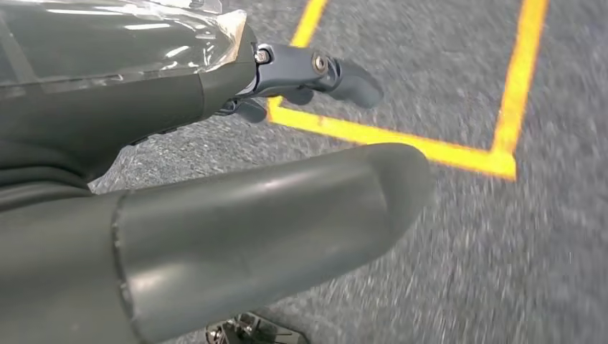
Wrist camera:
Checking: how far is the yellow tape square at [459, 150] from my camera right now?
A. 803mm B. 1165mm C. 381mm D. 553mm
C.
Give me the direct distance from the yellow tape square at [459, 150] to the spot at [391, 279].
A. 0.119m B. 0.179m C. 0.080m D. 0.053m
B.
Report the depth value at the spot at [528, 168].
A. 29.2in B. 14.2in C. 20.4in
B.
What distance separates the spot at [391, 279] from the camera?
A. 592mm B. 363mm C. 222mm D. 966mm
B.
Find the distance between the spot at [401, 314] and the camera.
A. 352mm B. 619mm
A.
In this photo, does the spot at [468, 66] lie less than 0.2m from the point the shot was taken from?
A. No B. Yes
A.
